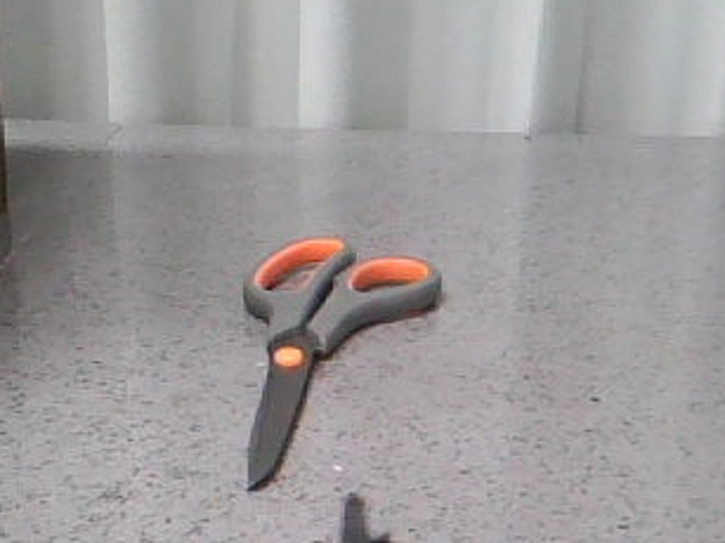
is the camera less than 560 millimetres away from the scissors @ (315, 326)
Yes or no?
Yes.
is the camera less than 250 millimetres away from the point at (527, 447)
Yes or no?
No.
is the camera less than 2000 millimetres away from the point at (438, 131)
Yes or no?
Yes.
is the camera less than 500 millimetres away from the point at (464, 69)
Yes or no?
No.
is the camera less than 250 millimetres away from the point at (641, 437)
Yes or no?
No.
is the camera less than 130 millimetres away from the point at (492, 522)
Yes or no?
No.
